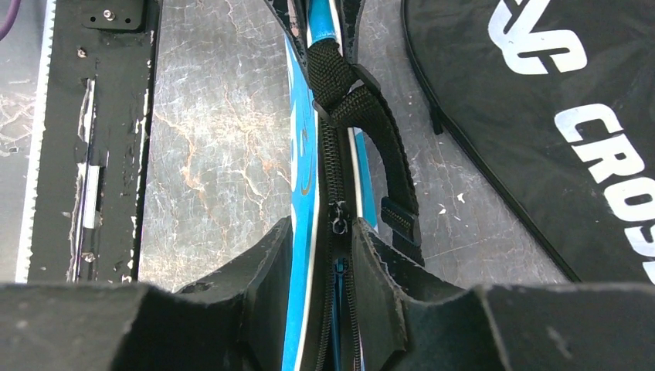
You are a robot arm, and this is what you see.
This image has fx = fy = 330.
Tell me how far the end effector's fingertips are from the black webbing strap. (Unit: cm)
Something like 5.4 cm.
